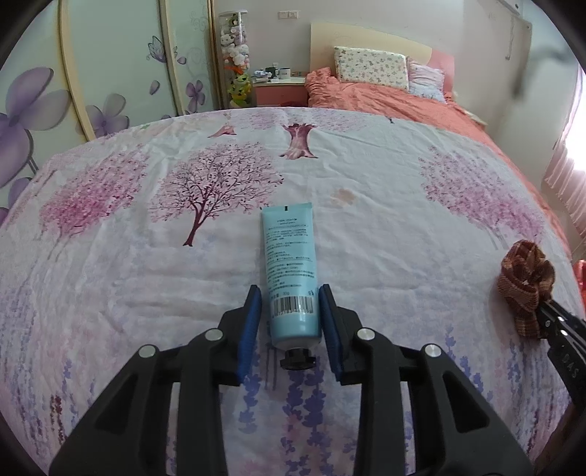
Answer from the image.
The scene depth at point (283, 60) is 160.5 cm.
Of point (144, 289) and point (321, 368), the one sitting further away is point (144, 289).
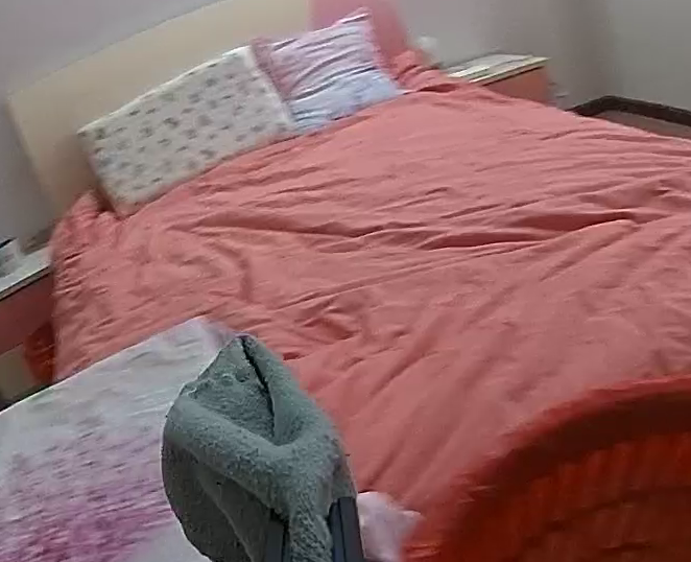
The scene depth at point (149, 42) is 213.5 cm.
Of point (378, 42) and point (191, 211), the one sitting further away is point (378, 42).
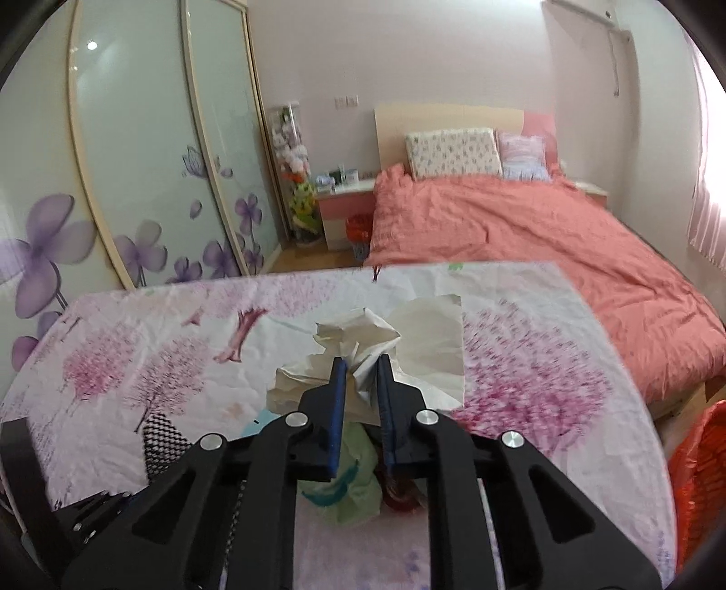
The scene depth at point (246, 233) is 171.7 cm.
Of point (314, 178) and point (570, 250), the one sitting further away is point (314, 178).
